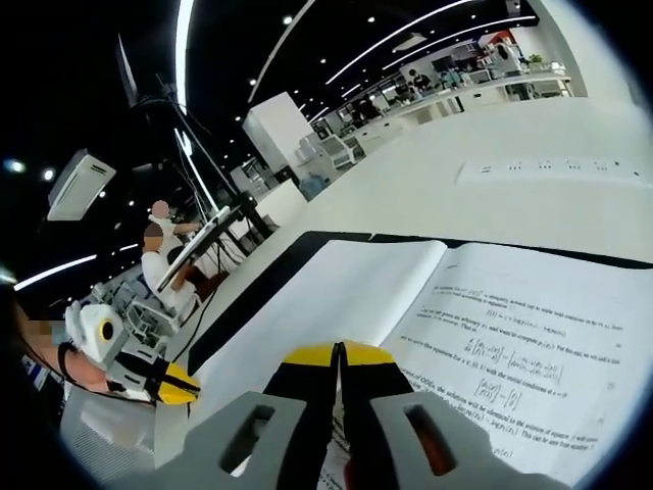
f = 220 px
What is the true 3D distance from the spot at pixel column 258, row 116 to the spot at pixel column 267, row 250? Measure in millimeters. The distance is about 4479 millimeters.
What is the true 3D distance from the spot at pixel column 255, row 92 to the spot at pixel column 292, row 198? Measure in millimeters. The distance is about 3308 millimeters.
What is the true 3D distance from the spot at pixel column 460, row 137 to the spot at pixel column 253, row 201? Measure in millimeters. The distance is about 579 millimeters.
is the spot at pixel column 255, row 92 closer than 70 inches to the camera no
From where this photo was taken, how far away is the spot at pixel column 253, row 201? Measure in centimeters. Somewhere near 60.5 centimeters.
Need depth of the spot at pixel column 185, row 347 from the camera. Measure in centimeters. That's 30.7 centimeters.
